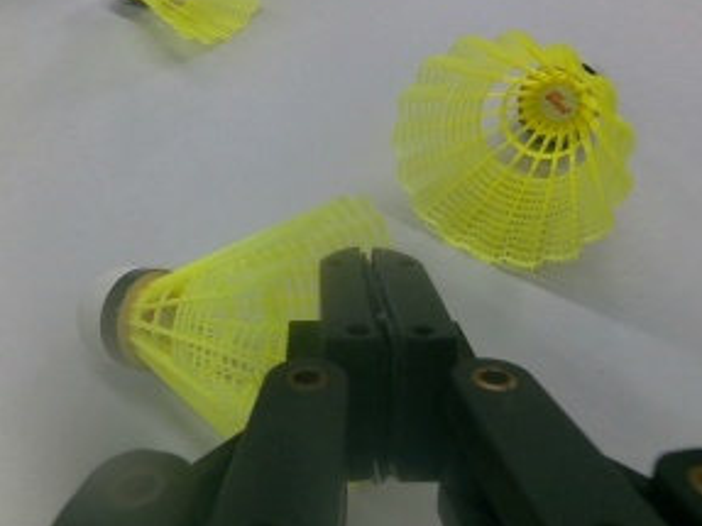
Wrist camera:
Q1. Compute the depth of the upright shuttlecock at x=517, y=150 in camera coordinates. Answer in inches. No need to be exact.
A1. 7

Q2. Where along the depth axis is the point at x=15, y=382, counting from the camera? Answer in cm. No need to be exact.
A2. 14

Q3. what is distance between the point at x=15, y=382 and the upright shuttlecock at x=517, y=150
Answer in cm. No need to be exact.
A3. 17

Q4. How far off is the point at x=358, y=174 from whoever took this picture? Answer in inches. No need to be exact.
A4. 7

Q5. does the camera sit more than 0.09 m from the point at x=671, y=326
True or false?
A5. true

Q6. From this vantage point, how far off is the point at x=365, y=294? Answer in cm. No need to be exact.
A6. 9

